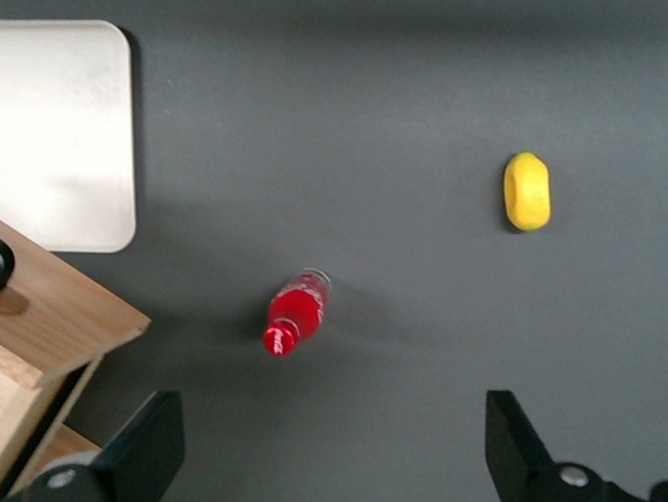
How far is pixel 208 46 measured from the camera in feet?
1.945

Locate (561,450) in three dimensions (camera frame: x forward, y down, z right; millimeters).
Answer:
(628, 245, 280)

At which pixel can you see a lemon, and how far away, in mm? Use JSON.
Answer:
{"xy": [526, 190], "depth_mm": 536}

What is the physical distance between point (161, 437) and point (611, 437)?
64.5 centimetres

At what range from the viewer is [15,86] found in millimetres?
622

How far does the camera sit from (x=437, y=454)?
64.5 cm

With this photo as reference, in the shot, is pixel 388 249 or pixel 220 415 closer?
pixel 388 249

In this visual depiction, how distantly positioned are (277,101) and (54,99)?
269 millimetres

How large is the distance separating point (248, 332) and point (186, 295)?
8.8 cm

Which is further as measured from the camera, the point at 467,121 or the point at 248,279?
the point at 248,279

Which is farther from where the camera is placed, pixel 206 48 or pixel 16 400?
pixel 206 48

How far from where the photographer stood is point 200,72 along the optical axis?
598mm

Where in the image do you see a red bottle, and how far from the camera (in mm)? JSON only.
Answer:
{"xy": [296, 315], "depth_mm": 479}

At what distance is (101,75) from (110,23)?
0.200ft

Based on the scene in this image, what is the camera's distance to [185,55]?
597 mm

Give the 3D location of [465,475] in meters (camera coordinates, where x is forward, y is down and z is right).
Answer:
(0.645, 0.279, 0.164)

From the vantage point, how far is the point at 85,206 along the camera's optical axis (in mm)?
636

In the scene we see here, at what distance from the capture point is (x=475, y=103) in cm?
57.4

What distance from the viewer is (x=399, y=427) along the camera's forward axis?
2.111 ft
